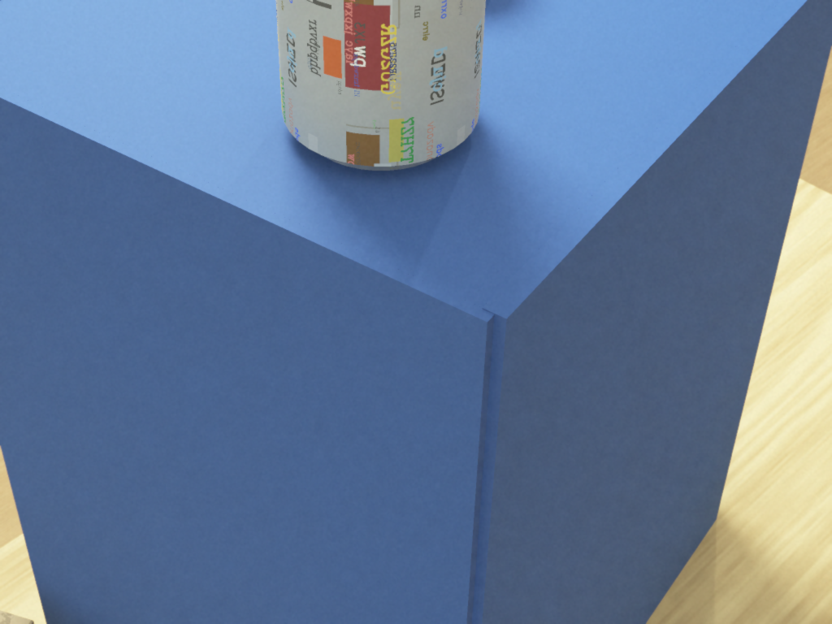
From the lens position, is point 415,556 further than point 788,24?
No

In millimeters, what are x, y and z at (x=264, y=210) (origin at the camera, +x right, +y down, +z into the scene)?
(-43, -29, 415)

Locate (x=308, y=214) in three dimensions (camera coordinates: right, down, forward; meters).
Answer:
(-0.031, -0.028, 0.414)

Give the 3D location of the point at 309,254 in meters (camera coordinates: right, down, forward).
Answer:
(-0.030, -0.016, 0.409)

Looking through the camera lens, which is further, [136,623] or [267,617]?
[136,623]

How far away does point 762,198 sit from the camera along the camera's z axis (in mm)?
565

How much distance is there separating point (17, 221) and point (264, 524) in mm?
134

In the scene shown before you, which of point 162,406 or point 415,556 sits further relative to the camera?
point 162,406

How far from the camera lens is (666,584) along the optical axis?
70.9 centimetres

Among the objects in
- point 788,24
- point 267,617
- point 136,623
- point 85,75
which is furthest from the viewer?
point 136,623

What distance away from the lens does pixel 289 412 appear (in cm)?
46.1

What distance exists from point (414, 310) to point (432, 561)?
0.103 meters

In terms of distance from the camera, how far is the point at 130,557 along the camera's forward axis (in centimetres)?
59.0

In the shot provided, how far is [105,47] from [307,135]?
0.094m

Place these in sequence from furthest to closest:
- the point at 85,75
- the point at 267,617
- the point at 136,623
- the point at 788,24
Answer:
the point at 136,623, the point at 267,617, the point at 788,24, the point at 85,75

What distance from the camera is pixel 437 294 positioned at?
389 mm

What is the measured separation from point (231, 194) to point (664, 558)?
1.127ft

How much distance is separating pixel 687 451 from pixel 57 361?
27.1cm

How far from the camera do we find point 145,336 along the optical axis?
485 mm

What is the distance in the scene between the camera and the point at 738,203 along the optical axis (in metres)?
0.536

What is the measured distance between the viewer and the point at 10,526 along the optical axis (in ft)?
6.335

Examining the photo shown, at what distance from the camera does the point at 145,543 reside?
0.574 meters

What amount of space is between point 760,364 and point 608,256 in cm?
43.2
